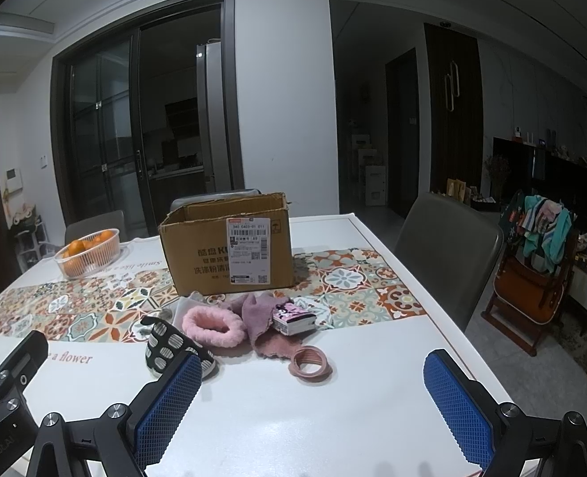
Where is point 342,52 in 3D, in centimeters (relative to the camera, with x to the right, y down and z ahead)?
(61.6, -263.1, 314.6)

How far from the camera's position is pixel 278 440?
21.8 cm

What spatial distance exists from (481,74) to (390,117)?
4.552 feet

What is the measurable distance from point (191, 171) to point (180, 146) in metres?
0.511

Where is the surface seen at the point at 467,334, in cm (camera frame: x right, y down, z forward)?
(97.9, 52.0, 124.8)

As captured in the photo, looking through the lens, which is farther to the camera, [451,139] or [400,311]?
[451,139]

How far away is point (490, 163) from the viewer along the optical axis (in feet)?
7.062

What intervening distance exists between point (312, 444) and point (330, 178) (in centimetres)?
159.2

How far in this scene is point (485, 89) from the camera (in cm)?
205.5

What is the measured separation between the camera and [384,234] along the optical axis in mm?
2728

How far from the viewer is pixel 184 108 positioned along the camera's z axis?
3284 mm

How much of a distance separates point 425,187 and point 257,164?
1842mm

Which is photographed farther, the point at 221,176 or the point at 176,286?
the point at 221,176

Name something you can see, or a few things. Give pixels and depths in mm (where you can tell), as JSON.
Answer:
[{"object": "black-and-white patterned pouch", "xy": [170, 348], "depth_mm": 289}, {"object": "pink ring", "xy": [310, 362]}, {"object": "small printed pack", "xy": [293, 319], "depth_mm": 347}, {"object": "open cardboard box", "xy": [228, 246], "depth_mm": 459}, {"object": "mauve cloth", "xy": [259, 317], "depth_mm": 366}, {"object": "fluffy pink band", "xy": [213, 326]}]

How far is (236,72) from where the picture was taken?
1.419m

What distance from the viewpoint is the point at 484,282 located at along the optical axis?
37.5cm

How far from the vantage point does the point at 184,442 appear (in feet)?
0.700

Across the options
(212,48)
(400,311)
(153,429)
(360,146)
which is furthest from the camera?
(360,146)
